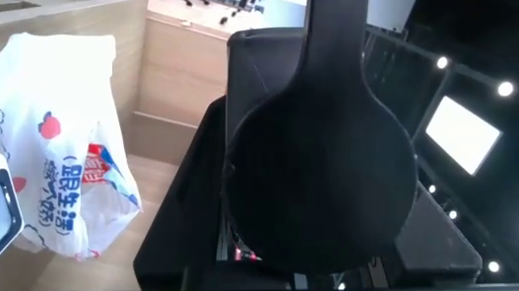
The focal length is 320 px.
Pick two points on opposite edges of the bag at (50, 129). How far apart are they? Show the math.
Actual span ~ 28.1 cm
Endpoints: (36, 36), (70, 256)
Span in the image = sqrt((70 - 36)**2 + (256 - 36)**2) = 223 px
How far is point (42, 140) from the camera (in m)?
0.360
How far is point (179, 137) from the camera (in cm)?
94.7
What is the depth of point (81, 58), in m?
0.386
